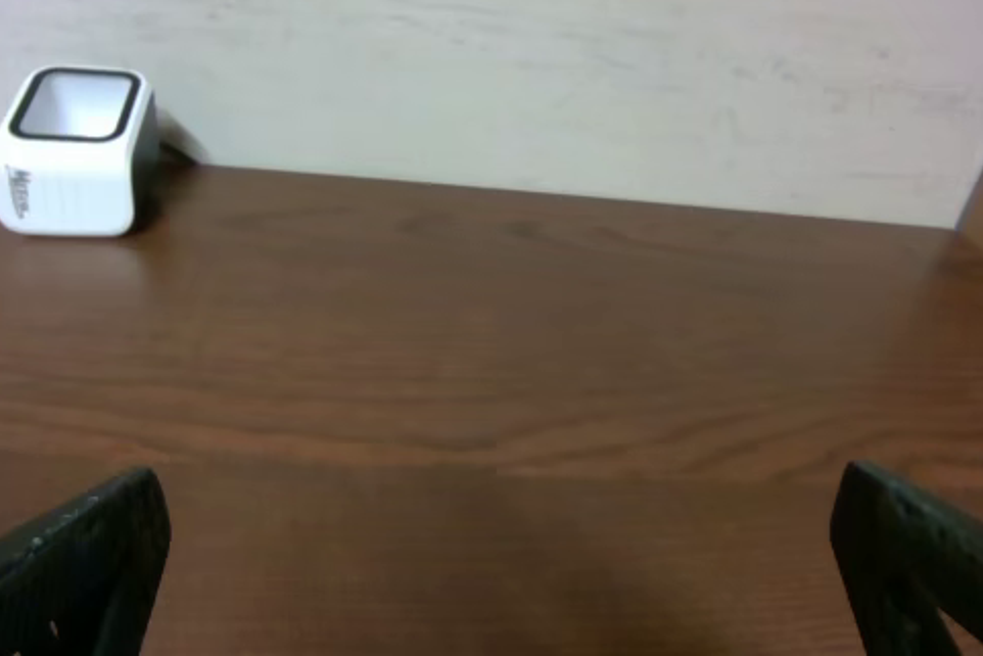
**Question:** The white barcode scanner — left of the gripper or not?
**Answer:** Yes

**Question:** Advance the TCP 800 millimeters along its approach direction: would it remain short of the white barcode scanner?
**Answer:** No

